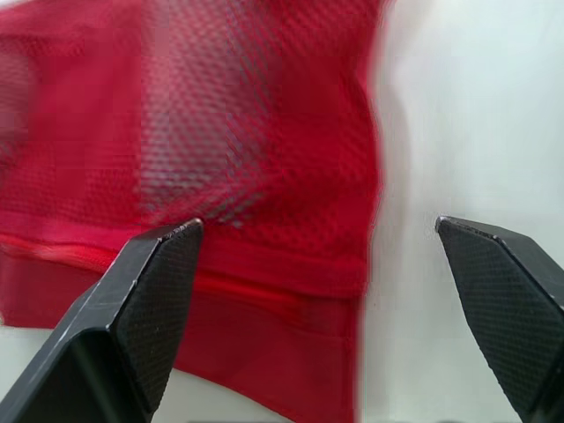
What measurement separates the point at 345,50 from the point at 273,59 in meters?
0.02

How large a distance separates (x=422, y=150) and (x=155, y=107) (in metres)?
0.09

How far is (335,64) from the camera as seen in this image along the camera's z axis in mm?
101

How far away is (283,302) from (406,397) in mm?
45

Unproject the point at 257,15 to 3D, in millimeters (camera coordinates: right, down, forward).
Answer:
(-8, -57, 99)

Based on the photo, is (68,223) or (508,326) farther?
(68,223)

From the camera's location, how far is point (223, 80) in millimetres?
103

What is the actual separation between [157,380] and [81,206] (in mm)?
82

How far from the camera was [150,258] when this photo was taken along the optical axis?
0.07m

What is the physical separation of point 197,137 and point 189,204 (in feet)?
0.07

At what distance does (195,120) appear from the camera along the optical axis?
105 millimetres

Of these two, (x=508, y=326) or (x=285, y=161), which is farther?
(x=285, y=161)

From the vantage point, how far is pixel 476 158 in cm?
10.4

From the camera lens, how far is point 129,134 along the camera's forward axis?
118mm

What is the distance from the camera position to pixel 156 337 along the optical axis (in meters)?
0.07

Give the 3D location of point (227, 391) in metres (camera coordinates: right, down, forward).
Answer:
(-0.018, 0.058, 0.108)

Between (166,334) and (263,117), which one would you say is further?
(263,117)

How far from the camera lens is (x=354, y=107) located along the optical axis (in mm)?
103

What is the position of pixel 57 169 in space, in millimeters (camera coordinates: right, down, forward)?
(-88, -16, 131)

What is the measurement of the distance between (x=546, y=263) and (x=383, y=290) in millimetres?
46

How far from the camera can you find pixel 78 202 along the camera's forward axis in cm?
12.4
